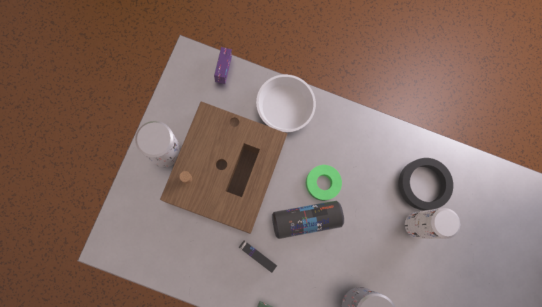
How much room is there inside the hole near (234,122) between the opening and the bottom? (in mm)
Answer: 6 millimetres
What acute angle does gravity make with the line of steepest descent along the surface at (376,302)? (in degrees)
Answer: 90 deg
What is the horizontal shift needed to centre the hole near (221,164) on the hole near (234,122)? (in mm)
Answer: 87 millimetres
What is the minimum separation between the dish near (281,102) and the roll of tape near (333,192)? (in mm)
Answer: 83 millimetres
